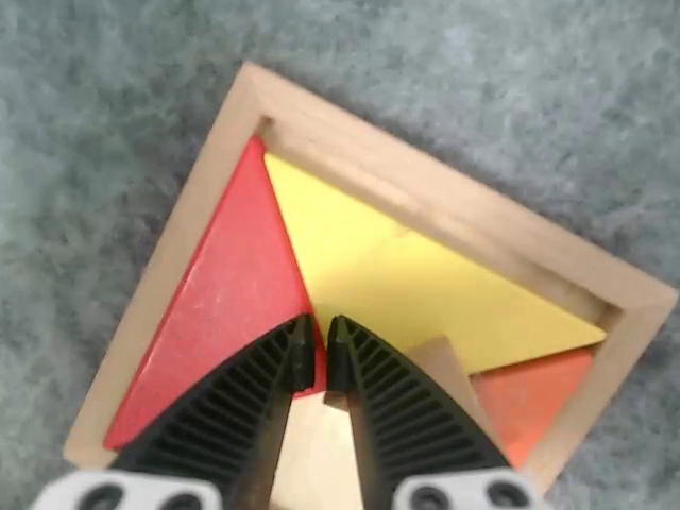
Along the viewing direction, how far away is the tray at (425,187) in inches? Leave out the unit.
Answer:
4.6
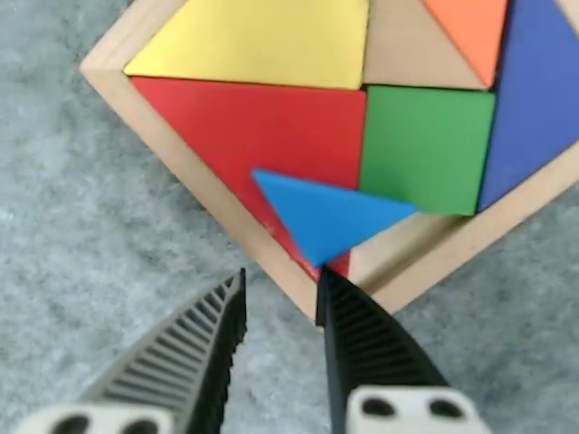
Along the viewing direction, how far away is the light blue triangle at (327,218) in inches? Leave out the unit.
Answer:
4.6
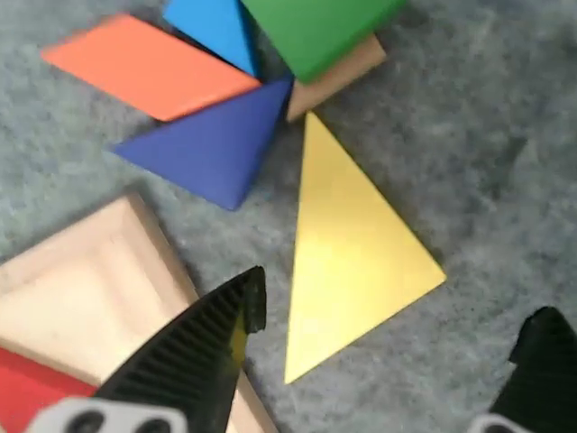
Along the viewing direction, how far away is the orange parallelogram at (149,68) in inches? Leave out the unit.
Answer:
5.1
